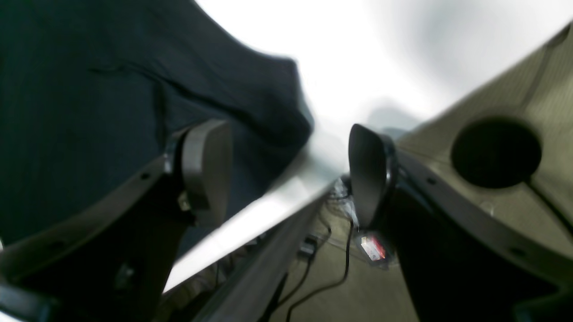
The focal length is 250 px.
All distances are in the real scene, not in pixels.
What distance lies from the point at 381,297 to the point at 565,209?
0.676 m

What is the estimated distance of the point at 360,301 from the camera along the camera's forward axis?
41.83 inches

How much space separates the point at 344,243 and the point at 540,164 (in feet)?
2.183

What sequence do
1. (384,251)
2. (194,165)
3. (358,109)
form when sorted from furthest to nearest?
(384,251) → (358,109) → (194,165)

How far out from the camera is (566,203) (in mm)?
691

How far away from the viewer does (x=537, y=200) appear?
71.7cm

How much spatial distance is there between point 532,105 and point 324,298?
3.420 feet

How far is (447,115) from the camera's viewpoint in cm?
73.9

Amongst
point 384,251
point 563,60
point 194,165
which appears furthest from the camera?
point 384,251

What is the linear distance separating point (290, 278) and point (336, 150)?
3.763 ft

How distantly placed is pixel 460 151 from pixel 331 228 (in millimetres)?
534

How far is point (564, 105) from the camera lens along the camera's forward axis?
0.631 m

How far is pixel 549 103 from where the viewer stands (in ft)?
2.105

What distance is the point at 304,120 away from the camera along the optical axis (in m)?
0.175

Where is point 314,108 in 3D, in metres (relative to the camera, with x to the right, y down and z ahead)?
(0.019, -0.038, 0.175)

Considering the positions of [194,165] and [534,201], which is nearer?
[194,165]

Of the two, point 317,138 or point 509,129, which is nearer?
point 317,138

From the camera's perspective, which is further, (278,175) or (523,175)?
(523,175)

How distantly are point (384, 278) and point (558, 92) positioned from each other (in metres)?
0.813

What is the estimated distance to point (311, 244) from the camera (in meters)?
1.048

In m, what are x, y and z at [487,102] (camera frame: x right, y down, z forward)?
(0.569, -0.167, 0.693)

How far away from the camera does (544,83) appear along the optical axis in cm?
63.4

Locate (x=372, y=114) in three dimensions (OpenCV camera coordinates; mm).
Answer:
(57, -31, 164)
